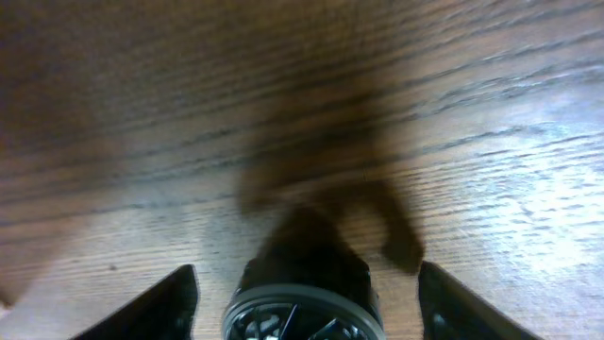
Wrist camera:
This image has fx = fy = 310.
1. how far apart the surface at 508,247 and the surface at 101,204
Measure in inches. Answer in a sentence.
The direct distance between the surface at 508,247 and the surface at 101,204 works out to 5.5 inches.
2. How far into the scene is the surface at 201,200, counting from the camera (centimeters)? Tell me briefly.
The surface at 201,200 is at a depth of 10.4 centimeters.
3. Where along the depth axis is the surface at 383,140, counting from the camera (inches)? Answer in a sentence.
The range from the camera to the surface at 383,140 is 3.3 inches.
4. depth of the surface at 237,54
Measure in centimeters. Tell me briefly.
The surface at 237,54 is at a depth of 7.9 centimeters.
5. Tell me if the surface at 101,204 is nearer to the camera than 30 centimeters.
yes
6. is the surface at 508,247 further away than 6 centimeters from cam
yes
